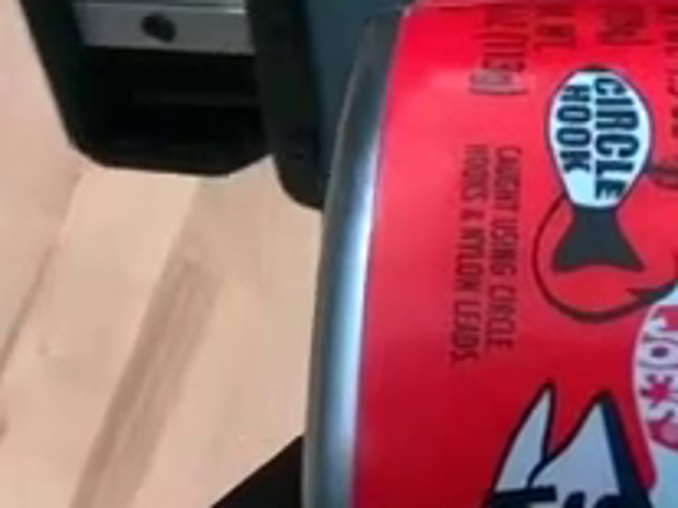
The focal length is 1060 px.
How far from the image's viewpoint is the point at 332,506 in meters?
0.072

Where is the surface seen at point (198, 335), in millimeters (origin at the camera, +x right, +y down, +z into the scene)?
(-59, 35, 453)

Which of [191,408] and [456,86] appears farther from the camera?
[191,408]

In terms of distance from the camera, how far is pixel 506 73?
0.259 ft

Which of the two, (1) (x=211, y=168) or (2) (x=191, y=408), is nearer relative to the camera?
(1) (x=211, y=168)

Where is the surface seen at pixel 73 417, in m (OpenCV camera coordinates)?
(-0.103, 0.064, 0.416)

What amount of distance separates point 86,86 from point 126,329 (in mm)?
253

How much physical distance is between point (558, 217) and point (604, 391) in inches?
0.49

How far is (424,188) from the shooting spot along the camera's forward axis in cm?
7.5

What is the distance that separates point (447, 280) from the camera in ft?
0.237

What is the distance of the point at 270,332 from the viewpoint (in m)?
0.472

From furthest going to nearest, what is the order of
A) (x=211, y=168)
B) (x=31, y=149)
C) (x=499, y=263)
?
1. (x=31, y=149)
2. (x=211, y=168)
3. (x=499, y=263)

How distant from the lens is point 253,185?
48.7 cm

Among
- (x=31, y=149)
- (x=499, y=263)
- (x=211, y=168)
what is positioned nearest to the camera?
(x=499, y=263)

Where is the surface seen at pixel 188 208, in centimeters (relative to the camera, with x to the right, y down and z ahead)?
(-6.4, -1.9, 46.5)

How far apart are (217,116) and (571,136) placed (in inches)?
5.33

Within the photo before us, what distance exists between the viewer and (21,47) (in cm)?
44.4

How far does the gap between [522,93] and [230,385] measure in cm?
38.9

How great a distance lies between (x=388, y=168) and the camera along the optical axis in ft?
0.252

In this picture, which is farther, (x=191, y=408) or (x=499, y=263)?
(x=191, y=408)

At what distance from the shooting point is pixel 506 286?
0.071 meters
